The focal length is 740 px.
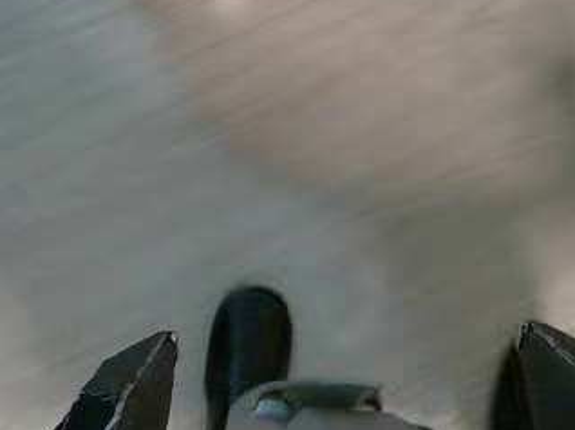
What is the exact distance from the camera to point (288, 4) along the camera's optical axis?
62.8cm

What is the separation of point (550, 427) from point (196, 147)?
1.739 feet

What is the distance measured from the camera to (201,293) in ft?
2.005

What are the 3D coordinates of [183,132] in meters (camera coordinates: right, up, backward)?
(-0.087, 0.068, -0.614)

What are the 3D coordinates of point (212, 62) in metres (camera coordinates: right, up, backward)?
(-0.063, 0.127, -0.619)

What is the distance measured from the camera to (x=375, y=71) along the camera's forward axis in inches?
24.94

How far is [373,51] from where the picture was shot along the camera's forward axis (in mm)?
634

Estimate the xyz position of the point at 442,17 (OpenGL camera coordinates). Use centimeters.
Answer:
(13.5, 17.3, -64.5)

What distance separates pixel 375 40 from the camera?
0.635 metres

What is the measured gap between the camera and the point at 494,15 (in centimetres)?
65.4

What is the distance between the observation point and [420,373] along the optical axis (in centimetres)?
62.7

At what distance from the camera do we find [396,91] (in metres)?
0.635

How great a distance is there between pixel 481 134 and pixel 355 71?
12.4cm

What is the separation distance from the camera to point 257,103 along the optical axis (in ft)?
2.037
